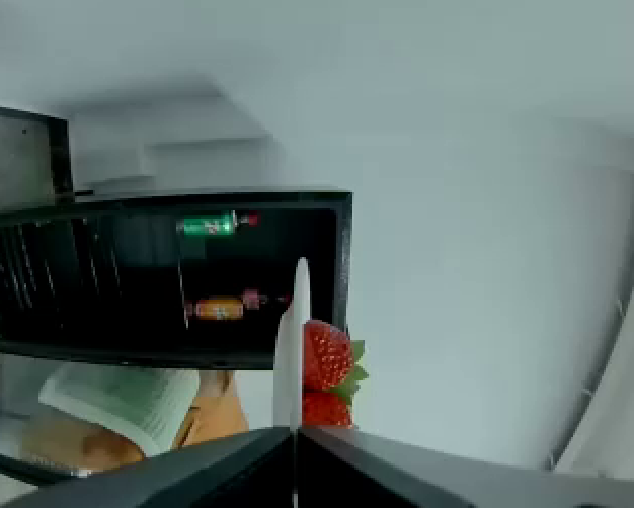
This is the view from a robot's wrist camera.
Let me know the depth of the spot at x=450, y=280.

approximately 111.5 centimeters

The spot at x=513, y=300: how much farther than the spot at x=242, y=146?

approximately 19.8 centimeters

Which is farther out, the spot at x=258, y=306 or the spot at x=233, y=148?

the spot at x=233, y=148

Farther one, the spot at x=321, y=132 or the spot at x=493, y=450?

the spot at x=493, y=450

